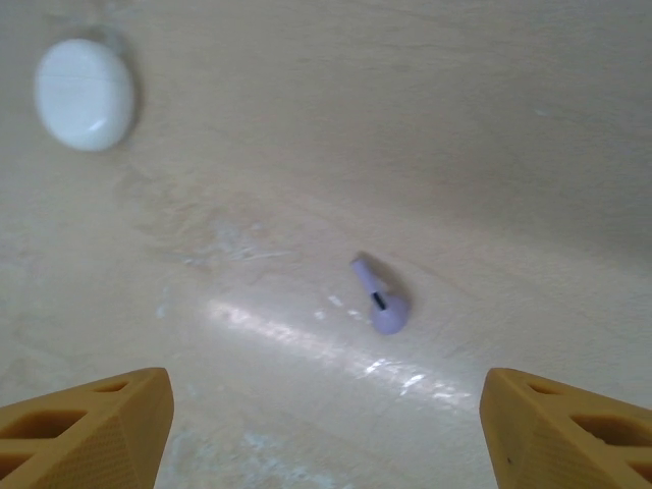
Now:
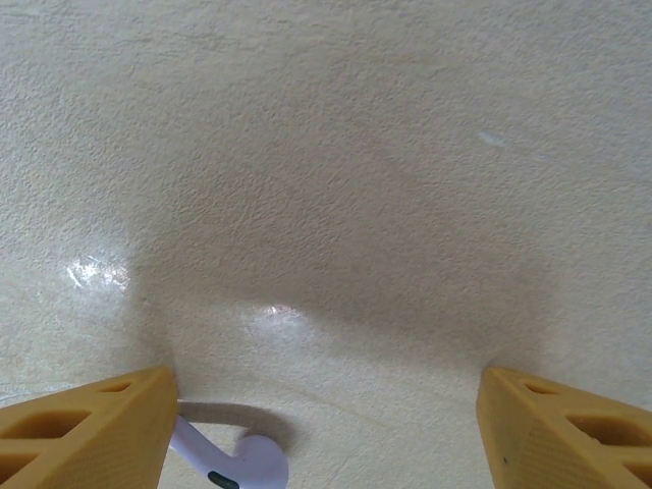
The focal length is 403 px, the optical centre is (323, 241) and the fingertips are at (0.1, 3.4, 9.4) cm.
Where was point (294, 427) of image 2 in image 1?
[416, 292]
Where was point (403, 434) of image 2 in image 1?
[486, 305]
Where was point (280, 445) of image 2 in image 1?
[405, 306]
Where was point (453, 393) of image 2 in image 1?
[520, 276]
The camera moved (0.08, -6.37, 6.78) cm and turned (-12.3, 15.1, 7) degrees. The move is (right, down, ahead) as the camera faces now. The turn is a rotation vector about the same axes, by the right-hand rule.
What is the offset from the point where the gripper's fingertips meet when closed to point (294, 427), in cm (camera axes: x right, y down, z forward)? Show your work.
Match in image 1: (416, 292)
Lens distortion: small
Corrected for the turn = (416, 292) rotated by (12.3, -15.1, -7) degrees = (308, 200)
Shift in y = 200 − 427 = -227 px
Pixels from centre = 200 − 241 = -41 px
Depth = (focal length × move down − pixels from centre × move ahead) ÷ shift = (403 × (-6.37) − (-41) × 6.78) ÷ (-227) = (-2567.11 − (-277.98)) ÷ (-227) = -2289.13 ÷ (-227) = 10.1 cm
Right of the camera = (x − centre x) × depth ÷ focal length = (294 − 323) × 10.1 ÷ 403 = -0.7 cm
Down from the camera = (y − centre y) × depth ÷ focal length = (427 − 241) × 10.1 ÷ 403 = 4.7 cm
Offset = (right, down, depth) − fingertips = (-0.7, 4.7, 10.1) − (0.1, 3.4, 9.4) = (-0.8, 1.3, 0.7) cm
If I closed now, would that point be between the fingertips? maybe
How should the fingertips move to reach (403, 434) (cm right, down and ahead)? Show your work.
Match in image 1: (486, 305)
Lens distortion: small
Corrected for the turn = (486, 305) rotated by (12.3, -15.1, -7) degrees = (372, 204)
Shift in y = 204 − 434 = -230 px
Pixels from centre = 204 − 241 = -37 px
Depth = (focal length × move down − pixels from centre × move ahead) ÷ shift = (403 × (-6.37) − (-37) × 6.78) ÷ (-230) = (-2567.11 − (-250.86)) ÷ (-230) = -2316.25 ÷ (-230) = 10.1 cm
Right of the camera = (x − centre x) × depth ÷ focal length = (403 − 323) × 10.1 ÷ 403 = 2.0 cm
Down from the camera = (y − centre y) × depth ÷ focal length = (434 − 241) × 10.1 ÷ 403 = 4.8 cm
Offset = (right, down, depth) − fingertips = (2.0, 4.8, 10.1) − (0.1, 3.4, 9.4) = (1.9, 1.4, 0.7) cm
If I closed now, would that point be between the fingertips? maybe
